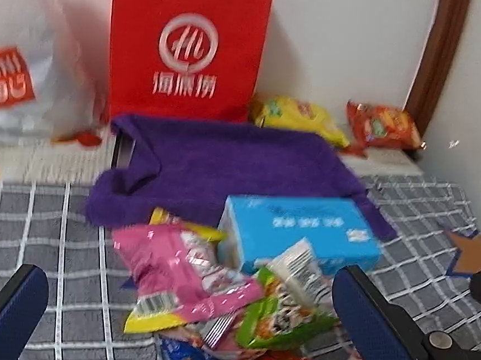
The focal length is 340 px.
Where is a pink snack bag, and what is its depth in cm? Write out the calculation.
Pixel: (180, 279)
Edges: (183, 228), (195, 322)
Span in the image = sqrt((195 - 183)^2 + (322 - 228)^2) = 95 px
Actual span ≈ 7.1 cm
Distance from the camera = focal length * actual span / span in the image = 340 * 7.1 / 95 = 25.4 cm
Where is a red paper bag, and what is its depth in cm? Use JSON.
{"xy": [186, 26], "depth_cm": 46.0}
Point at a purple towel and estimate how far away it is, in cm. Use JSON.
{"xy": [186, 166], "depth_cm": 47.6}
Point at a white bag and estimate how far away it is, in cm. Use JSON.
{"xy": [1, 51], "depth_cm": 38.7}
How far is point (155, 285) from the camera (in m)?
0.244
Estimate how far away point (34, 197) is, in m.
0.375
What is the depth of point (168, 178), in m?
0.448
